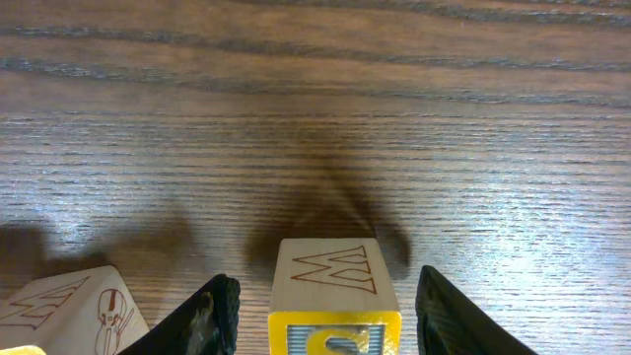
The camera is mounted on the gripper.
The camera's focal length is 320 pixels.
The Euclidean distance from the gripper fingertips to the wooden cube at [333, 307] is 2.4 cm.
